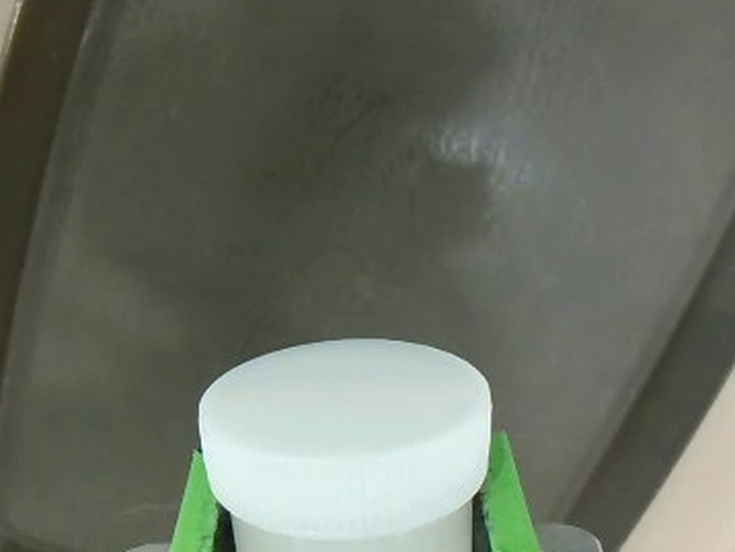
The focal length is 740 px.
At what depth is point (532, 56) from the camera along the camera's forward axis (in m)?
0.25

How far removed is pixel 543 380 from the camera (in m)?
0.30

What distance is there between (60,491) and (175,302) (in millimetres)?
112

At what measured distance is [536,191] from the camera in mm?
271

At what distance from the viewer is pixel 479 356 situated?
29.3 centimetres

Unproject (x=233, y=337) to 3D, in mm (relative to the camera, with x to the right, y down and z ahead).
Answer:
(-52, 24, 285)

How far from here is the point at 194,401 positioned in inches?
11.56

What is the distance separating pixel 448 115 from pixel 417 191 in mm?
30

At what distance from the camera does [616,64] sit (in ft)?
0.84

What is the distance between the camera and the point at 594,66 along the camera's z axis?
0.839 ft

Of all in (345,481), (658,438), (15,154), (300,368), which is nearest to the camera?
(345,481)

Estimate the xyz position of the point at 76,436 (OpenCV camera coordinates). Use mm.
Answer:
(-124, 68, 297)

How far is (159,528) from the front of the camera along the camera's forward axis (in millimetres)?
317

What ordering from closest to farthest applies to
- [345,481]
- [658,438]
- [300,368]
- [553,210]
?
1. [345,481]
2. [300,368]
3. [553,210]
4. [658,438]

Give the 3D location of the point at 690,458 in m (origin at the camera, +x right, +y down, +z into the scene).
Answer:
(0.152, 0.083, 0.319)

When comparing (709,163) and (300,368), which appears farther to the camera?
(709,163)

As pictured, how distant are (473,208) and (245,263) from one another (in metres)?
0.09

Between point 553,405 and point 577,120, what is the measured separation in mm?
118

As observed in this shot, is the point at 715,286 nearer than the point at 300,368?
No

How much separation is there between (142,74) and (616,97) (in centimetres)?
17.1

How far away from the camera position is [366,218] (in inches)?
10.68

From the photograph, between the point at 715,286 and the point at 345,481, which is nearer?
the point at 345,481

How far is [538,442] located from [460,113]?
0.14 m
